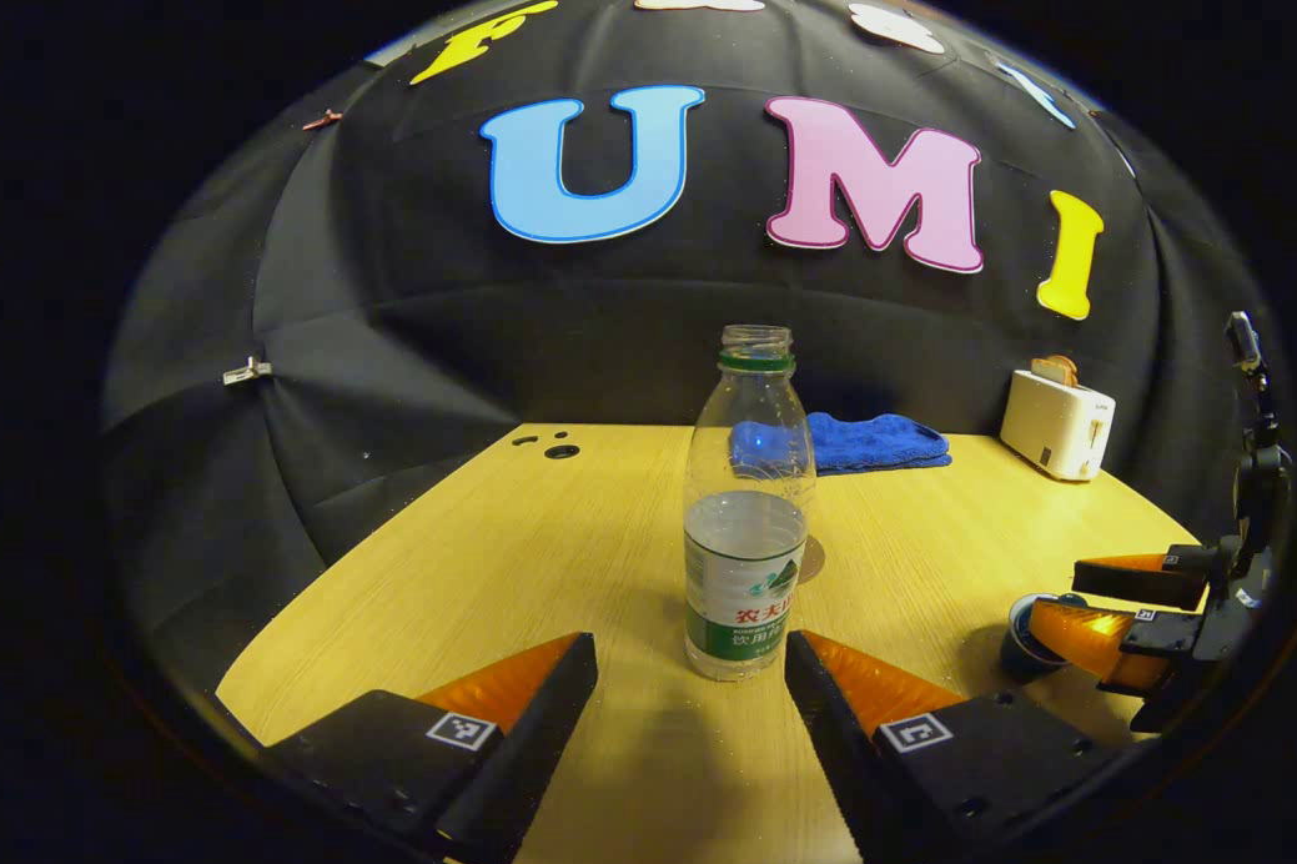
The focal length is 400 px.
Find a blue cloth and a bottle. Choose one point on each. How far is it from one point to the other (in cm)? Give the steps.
Blue cloth: at (879, 445), depth ≈ 53.3 cm
Bottle: at (752, 460), depth ≈ 16.2 cm
Difference across the image ≈ 25.8 cm
Depth difference = 53.3 - 16.2 = 37.1 cm
Total distance = √(difference across the image² + depth difference²) = √(25.8² + 37.1²) = 45.2 cm
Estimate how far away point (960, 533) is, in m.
0.357
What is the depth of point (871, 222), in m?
0.431
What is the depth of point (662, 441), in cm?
59.1
